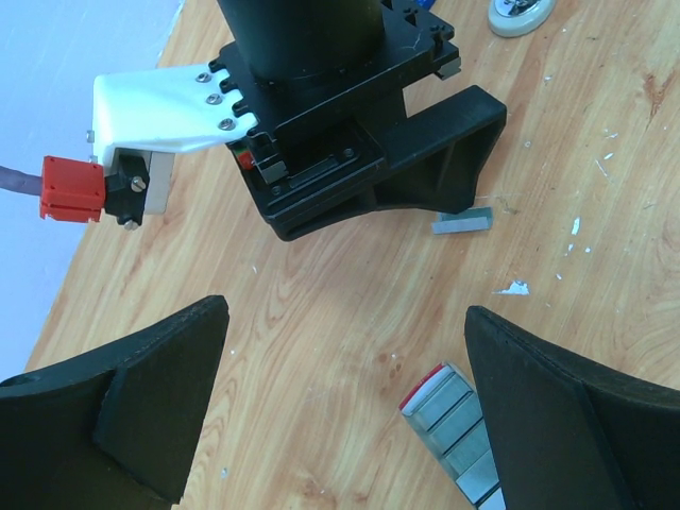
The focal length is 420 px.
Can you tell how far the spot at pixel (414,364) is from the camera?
around 23 centimetres
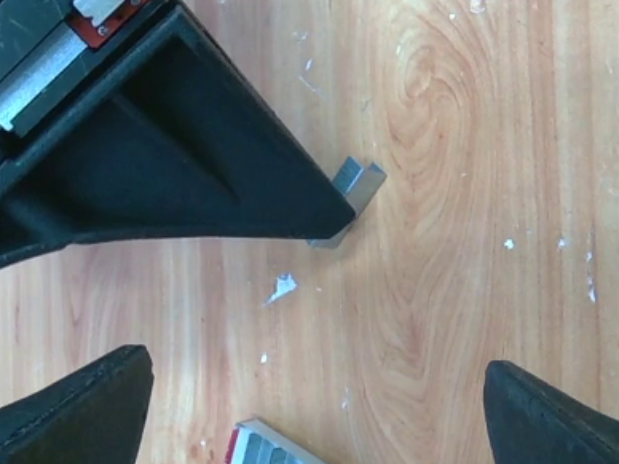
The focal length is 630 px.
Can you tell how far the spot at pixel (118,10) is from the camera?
around 14 centimetres
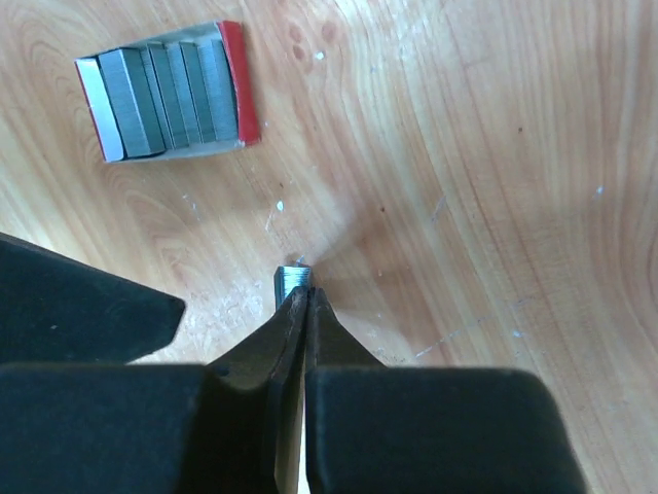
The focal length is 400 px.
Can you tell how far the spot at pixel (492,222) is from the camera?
around 12 centimetres
